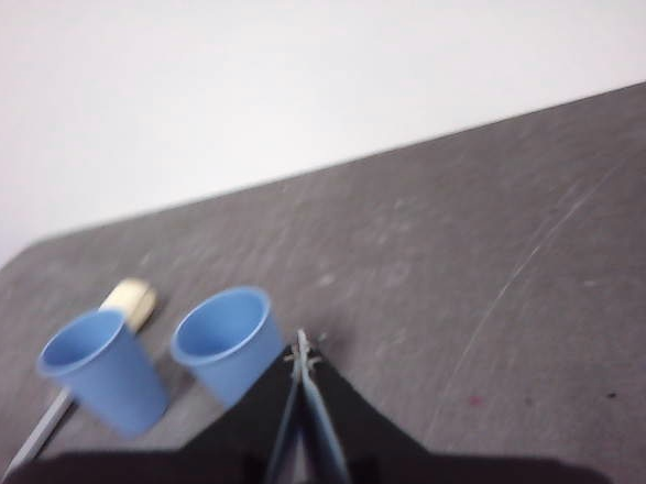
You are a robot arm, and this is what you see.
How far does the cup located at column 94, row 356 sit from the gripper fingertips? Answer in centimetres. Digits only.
33.6
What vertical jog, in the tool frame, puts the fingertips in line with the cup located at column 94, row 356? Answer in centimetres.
down: 15.2
